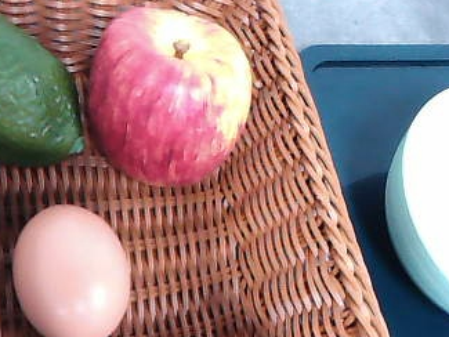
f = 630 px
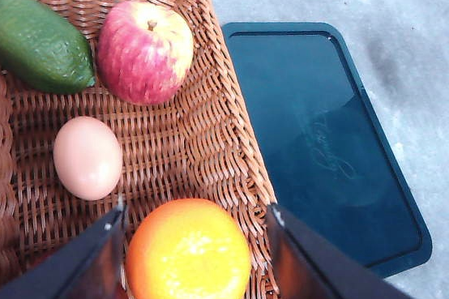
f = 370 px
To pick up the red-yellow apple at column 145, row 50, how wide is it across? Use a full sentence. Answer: The real width of the red-yellow apple at column 145, row 50 is roughly 6.7 centimetres.
